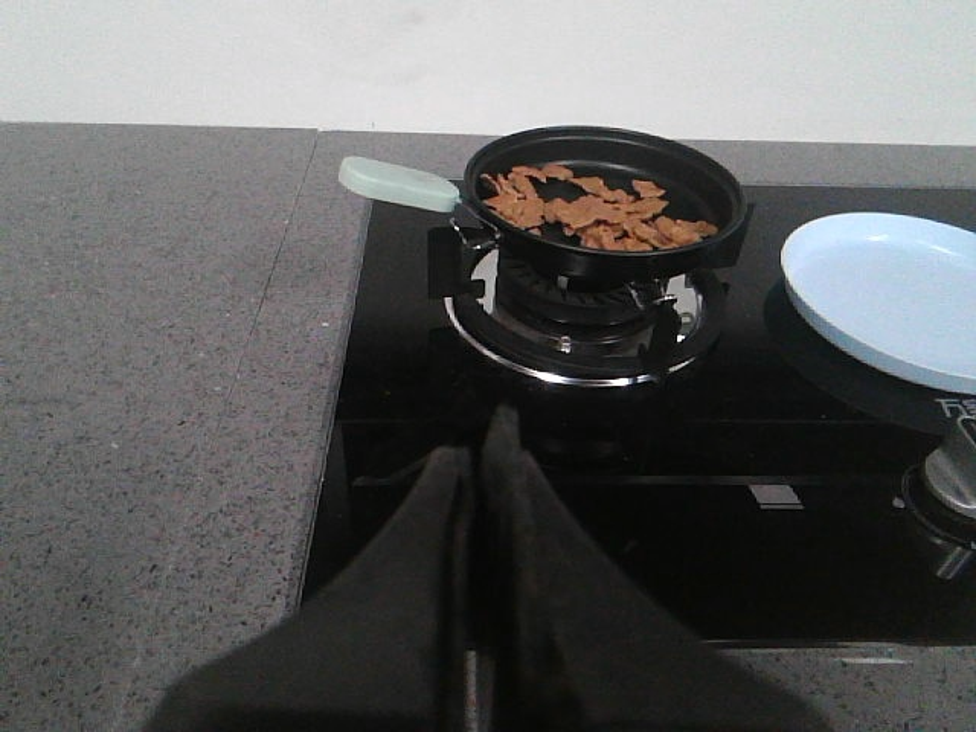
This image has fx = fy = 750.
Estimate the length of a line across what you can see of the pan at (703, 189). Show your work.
True size ≈ 22.0 cm
Opposite edges: (343, 161), (744, 230)
Size in the image = √((744 − 343)² + (230 − 161)²) = 407 px
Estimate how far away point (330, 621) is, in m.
0.069
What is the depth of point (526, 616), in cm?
7.7
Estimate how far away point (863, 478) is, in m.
0.385
